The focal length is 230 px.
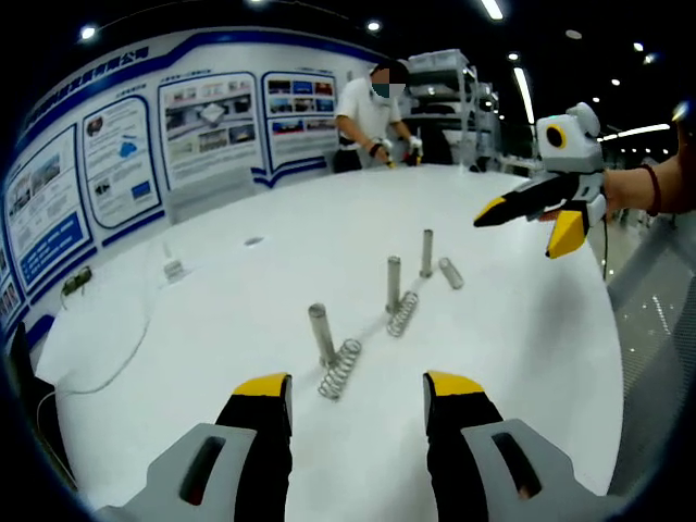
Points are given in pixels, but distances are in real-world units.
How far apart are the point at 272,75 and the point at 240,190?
1.733 metres

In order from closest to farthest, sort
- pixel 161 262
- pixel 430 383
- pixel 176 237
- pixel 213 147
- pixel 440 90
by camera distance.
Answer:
pixel 430 383 → pixel 161 262 → pixel 176 237 → pixel 213 147 → pixel 440 90

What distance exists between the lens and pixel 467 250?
1.071 ft

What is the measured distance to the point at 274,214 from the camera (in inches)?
23.41

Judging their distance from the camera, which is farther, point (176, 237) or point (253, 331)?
point (176, 237)

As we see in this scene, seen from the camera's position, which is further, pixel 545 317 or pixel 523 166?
pixel 523 166

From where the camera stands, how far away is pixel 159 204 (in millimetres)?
1368

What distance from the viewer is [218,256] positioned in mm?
388

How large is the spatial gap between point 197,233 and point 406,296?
0.614 m

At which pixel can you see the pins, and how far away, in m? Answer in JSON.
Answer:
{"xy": [320, 332], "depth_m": 0.152}

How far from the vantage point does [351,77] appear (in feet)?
7.363

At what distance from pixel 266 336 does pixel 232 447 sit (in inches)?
6.53

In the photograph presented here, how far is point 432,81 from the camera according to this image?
1938 millimetres

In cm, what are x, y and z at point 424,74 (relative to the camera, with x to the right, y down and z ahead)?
(77.0, -208.3, 176.1)

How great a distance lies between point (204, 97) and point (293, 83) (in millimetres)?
954

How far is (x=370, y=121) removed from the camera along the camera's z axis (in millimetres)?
1278

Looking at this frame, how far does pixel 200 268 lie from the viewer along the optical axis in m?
0.351

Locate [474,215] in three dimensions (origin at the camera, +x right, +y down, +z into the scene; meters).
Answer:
(0.278, -0.117, 0.469)
